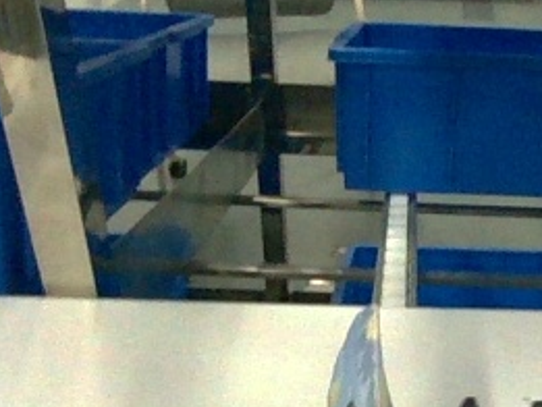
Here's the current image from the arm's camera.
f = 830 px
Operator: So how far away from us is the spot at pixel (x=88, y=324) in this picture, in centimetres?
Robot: 58.9
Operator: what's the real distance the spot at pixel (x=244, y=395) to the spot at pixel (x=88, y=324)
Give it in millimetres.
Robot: 131
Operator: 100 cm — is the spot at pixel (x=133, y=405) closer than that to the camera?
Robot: yes
